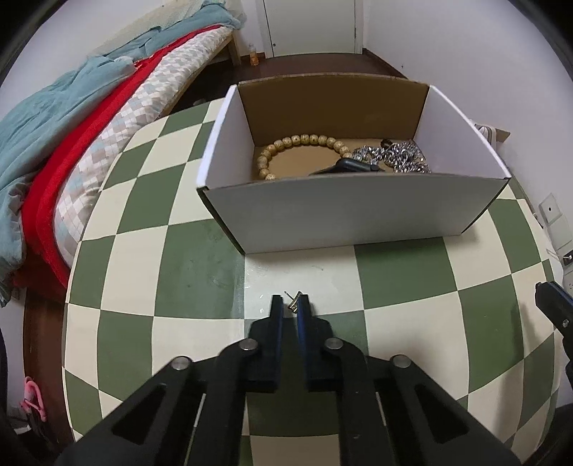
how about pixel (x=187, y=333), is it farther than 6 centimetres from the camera Yes.
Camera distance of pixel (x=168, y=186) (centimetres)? ~19.8 centimetres.
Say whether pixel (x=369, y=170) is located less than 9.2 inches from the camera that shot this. Yes.
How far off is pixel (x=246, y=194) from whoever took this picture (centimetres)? ~9.6 centimetres.
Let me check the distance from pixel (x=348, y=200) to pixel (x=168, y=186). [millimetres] ~184 millimetres.
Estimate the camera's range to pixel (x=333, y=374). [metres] ~0.067 metres.
